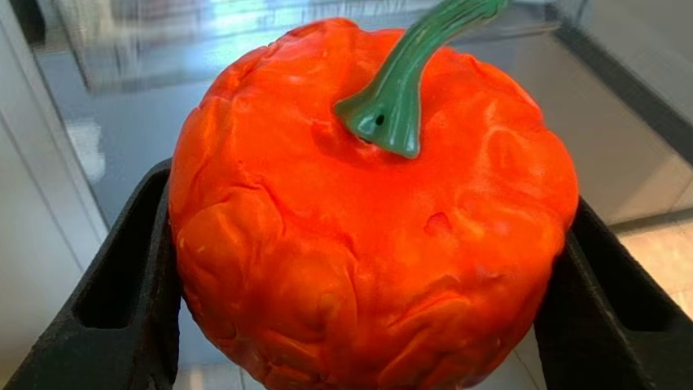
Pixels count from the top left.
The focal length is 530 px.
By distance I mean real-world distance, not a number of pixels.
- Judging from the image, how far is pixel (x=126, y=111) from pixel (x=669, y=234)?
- roughly 1.411m
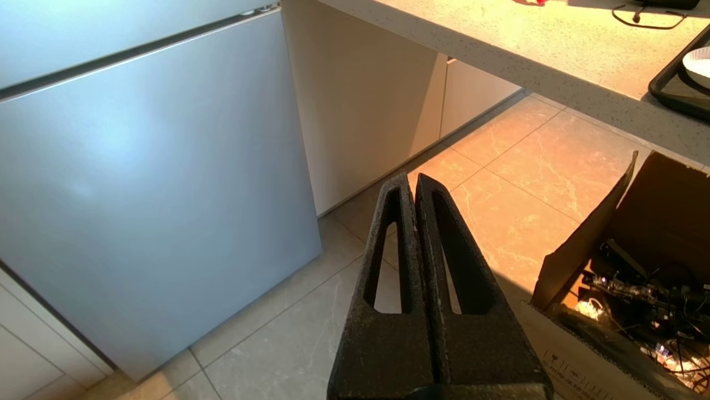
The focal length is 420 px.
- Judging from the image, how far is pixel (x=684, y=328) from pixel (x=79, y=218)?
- roughly 1.438m
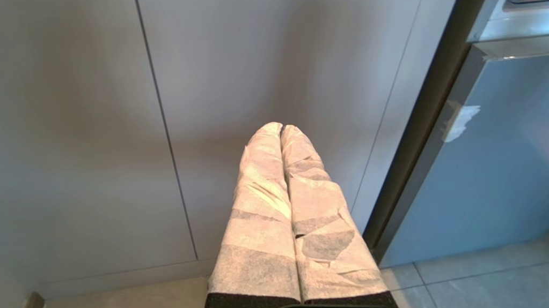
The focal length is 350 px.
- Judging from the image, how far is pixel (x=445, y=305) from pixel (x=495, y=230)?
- roughly 0.282m
